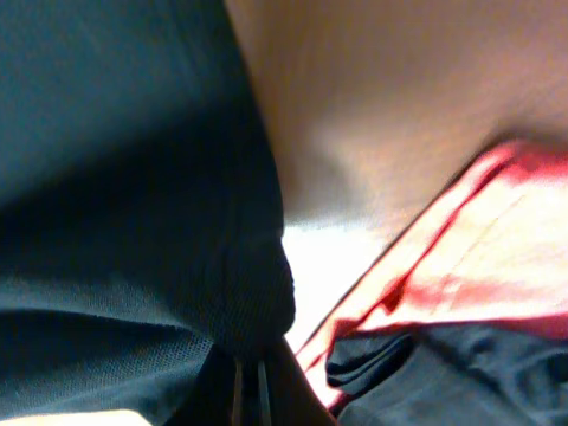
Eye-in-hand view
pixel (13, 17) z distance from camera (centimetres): 11.1
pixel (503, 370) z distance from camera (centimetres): 16.7
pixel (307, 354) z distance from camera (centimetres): 17.5
